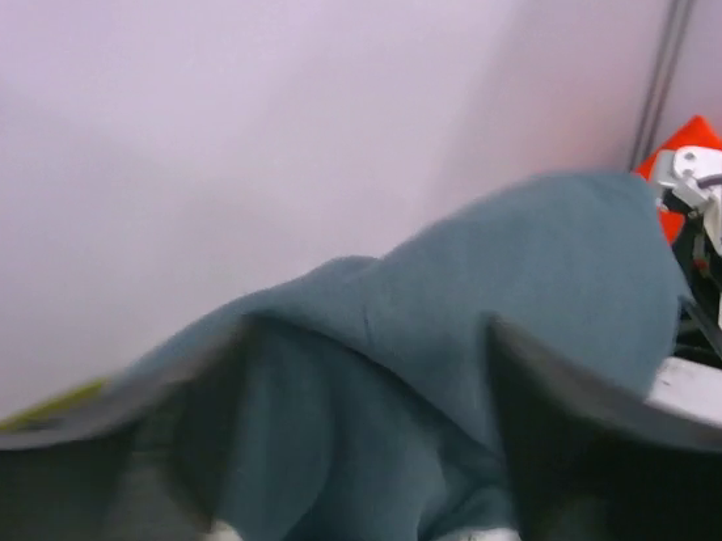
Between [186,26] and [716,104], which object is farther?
[716,104]

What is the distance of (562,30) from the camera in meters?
0.710

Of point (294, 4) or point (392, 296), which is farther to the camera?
point (294, 4)

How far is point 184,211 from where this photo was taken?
0.576m

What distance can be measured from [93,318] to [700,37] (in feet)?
3.150

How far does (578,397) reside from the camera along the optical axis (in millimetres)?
87

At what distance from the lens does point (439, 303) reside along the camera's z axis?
15.1 cm

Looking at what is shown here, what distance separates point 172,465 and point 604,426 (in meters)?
0.074

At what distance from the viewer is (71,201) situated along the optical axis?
50.8 centimetres

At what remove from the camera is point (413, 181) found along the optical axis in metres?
0.731

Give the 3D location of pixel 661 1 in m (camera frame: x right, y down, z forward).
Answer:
(0.466, -0.417, 0.775)

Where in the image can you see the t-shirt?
(468,328)

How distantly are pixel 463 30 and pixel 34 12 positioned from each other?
17.88 inches

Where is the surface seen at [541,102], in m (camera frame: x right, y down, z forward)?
(0.276, -0.256, 0.772)

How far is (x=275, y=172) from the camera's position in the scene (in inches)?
23.95

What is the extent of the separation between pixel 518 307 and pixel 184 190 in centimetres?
47.7

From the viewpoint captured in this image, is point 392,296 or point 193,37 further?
point 193,37

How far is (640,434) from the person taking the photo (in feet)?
0.221
